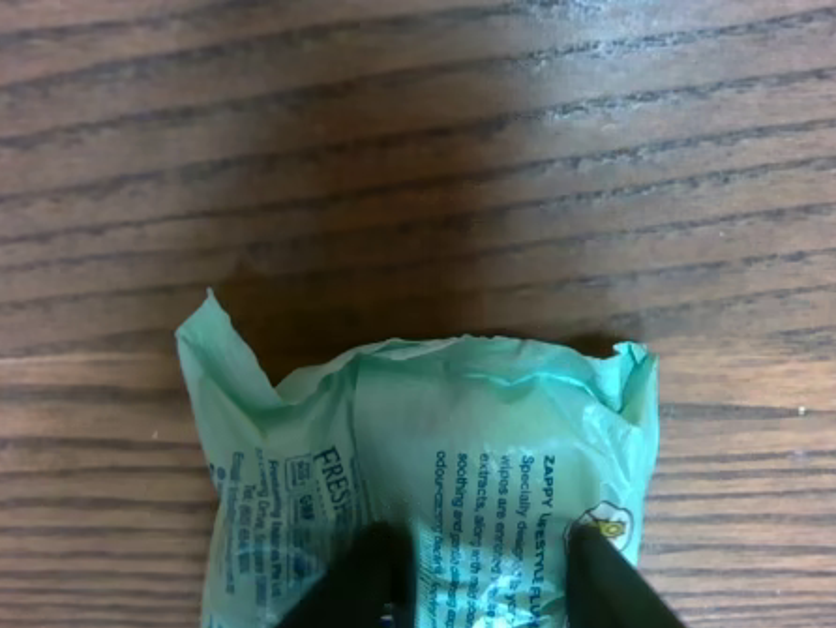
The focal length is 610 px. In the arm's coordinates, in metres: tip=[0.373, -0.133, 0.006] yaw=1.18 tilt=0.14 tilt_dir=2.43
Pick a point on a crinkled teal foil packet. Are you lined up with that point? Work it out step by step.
Crinkled teal foil packet: at (477, 439)
Where the gripper would land: (476, 553)
Gap right in the picture ≈ 0.000 m
Gap up in the picture ≈ 0.021 m
Picture right, in the arm's axes = (cos(yaw), sin(yaw)) = (cos(1.18), sin(1.18)) = (0.381, 0.925)
Picture up, in the arm's axes = (-sin(yaw), cos(yaw)) = (-0.925, 0.381)
Move = gap right * picture right + gap up * picture up = 0.000 * (0.381, 0.925) + 0.021 * (-0.925, 0.381) = (-0.019, 0.008) m
Target = tip + move = (0.373, -0.133) + (-0.019, 0.008) = (0.354, -0.125) m
Distance to move = sqrt((-0.019)^2 + 0.008^2) = 0.021 m
Lined up (within 0.02 m)? 0.021 >= 0.02, so no
